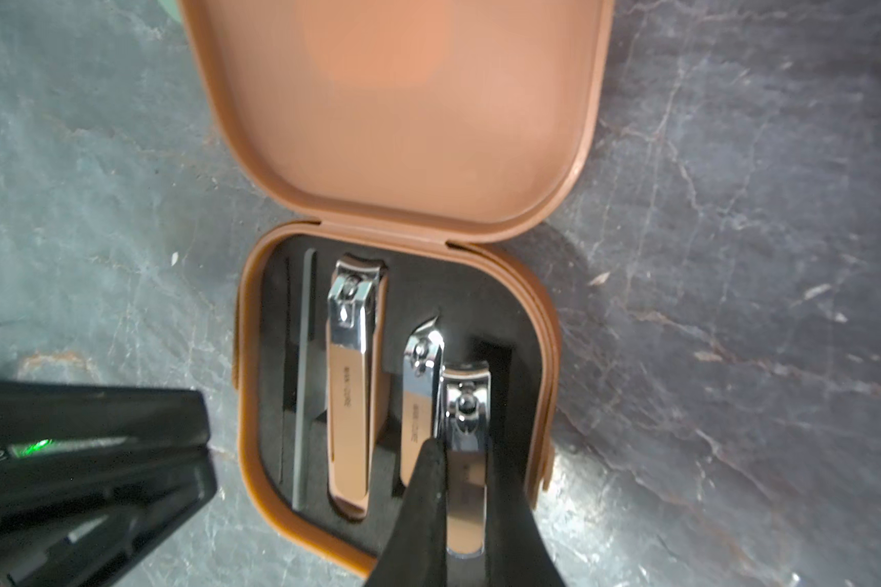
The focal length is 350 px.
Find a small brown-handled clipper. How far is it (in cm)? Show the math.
Location: (357, 385)
Edges: (356, 258), (359, 518)
Span in pixels = √((359 - 356)² + (518 - 258)²) = 260 px
Actual span ≈ 8.5 cm
Depth = focal length · actual span / span in pixels = 350 · 8.5 / 260 = 11.4 cm
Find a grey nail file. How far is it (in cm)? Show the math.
Location: (306, 332)
Edges: (298, 510), (309, 248)
Span in pixels = √((309 - 298)² + (510 - 248)²) = 262 px
Actual span ≈ 9.0 cm
Depth = focal length · actual span / span in pixels = 350 · 9.0 / 262 = 12.0 cm
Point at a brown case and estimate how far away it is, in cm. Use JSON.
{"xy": [405, 92], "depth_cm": 8.7}
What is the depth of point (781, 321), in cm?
8.8
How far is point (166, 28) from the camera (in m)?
0.14
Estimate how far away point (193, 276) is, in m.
0.15
